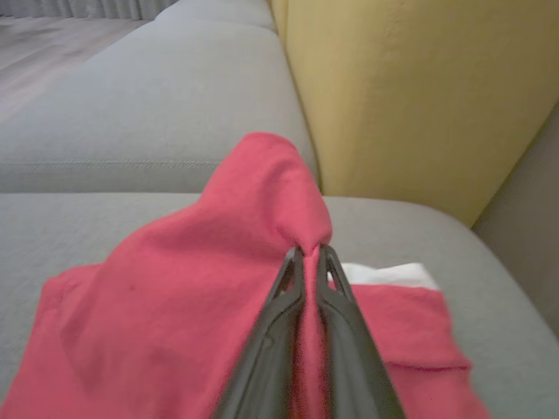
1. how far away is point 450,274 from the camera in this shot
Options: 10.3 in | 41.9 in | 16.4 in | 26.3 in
10.3 in
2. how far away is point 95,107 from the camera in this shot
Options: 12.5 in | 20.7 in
20.7 in
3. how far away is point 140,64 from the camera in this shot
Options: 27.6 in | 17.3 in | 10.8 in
27.6 in
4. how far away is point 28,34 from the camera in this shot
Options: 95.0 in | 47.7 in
95.0 in
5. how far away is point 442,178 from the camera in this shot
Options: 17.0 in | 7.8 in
17.0 in
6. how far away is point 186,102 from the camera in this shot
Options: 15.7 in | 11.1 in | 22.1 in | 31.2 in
22.1 in
